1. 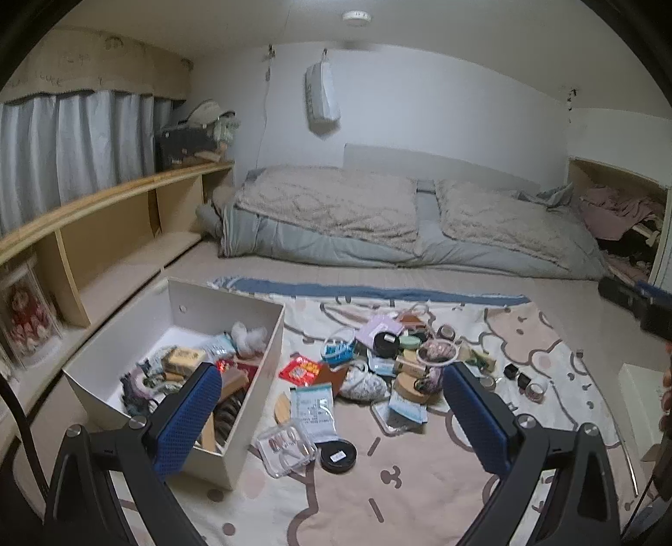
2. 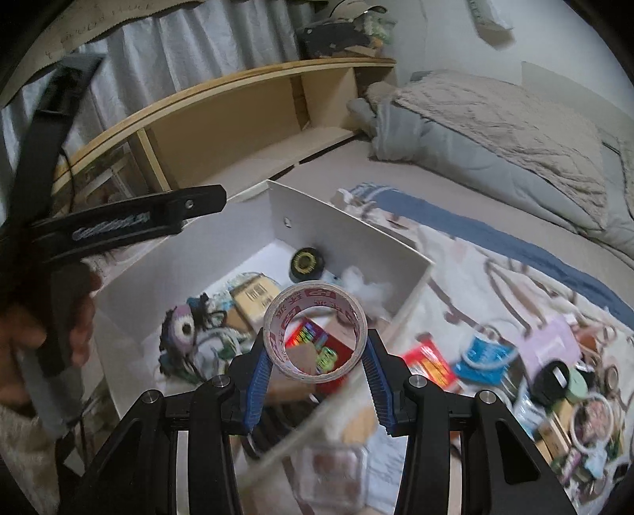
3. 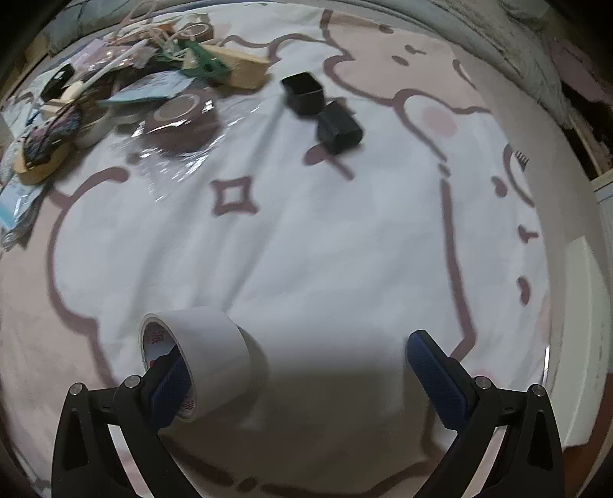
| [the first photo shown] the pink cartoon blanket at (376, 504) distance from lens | 22.3 centimeters |
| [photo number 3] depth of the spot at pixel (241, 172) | 13.3 centimeters |
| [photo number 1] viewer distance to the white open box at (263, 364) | 31.6 centimeters |
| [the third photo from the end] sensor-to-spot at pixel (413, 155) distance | 116.2 centimeters |
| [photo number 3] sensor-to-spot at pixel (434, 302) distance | 13.1 centimeters |
